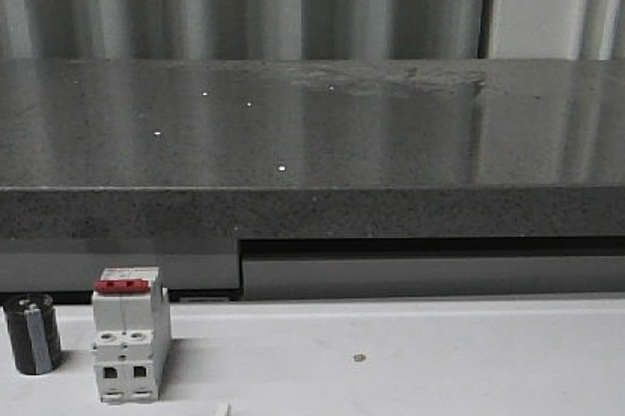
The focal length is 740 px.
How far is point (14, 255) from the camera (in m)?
0.550
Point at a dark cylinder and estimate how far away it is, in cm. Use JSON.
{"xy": [29, 312], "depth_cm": 46.5}
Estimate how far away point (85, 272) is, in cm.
55.9
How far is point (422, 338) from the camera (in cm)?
52.7
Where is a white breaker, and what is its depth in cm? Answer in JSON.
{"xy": [130, 300], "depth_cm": 43.6}
